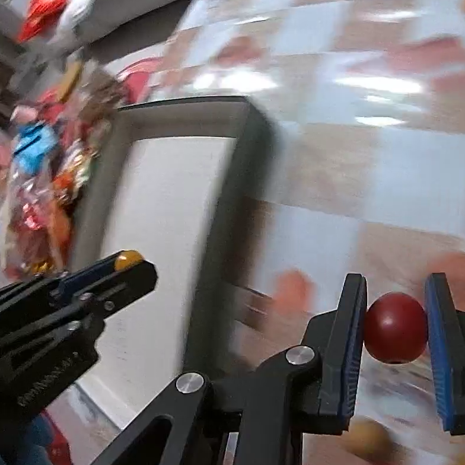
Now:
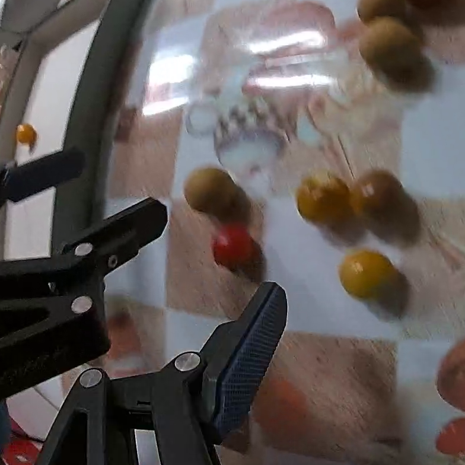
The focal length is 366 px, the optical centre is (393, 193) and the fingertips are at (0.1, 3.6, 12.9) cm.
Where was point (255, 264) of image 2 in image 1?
out of view
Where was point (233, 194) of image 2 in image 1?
[386, 444]
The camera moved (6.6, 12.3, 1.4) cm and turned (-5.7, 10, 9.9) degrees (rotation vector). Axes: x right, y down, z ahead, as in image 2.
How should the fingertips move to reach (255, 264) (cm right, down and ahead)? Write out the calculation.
Same point in image 1: out of view, so can't triangulate
Depth ≈ 16.5 cm
Right of the camera ≈ -6.7 cm
Down from the camera ≈ 3.4 cm
Offset = (right, down, depth) - fingertips = (-6.7, 3.4, 16.5) - (0.1, 3.6, 12.9) = (-6.8, -0.2, 3.6) cm
Between the fingers? no
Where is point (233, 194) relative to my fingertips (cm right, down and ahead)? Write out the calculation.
Same point in image 1: (386, 444)
Lens distortion: too large to triangulate
Depth ≈ 16.6 cm
Right of the camera ≈ -7.8 cm
Down from the camera ≈ 0.0 cm
Offset = (right, down, depth) - fingertips = (-7.8, 0.0, 16.6) - (0.1, 3.6, 12.9) = (-7.9, -3.6, 3.7) cm
Between the fingers? no
